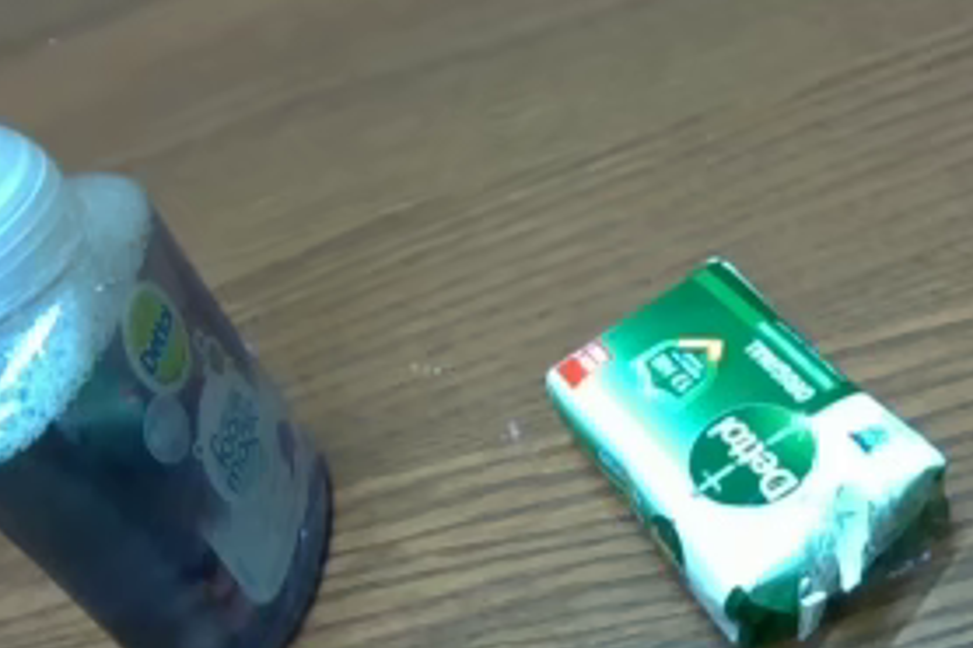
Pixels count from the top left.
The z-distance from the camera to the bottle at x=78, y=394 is 21.6cm.
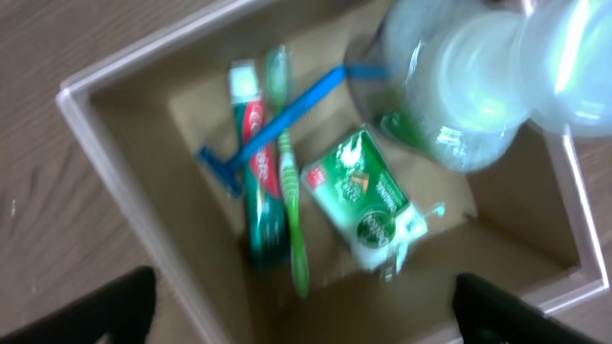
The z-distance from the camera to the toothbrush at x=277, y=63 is 20.7cm.
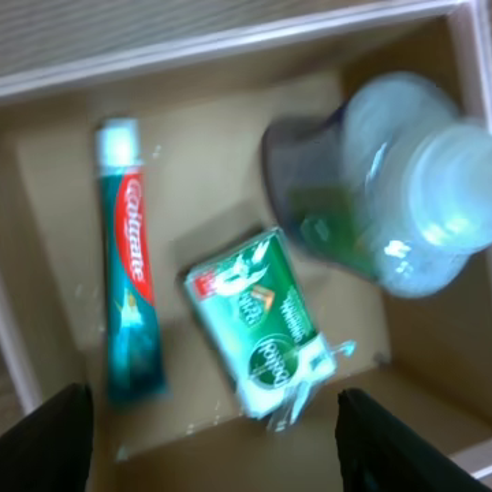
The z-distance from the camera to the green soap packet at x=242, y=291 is 22.9cm.
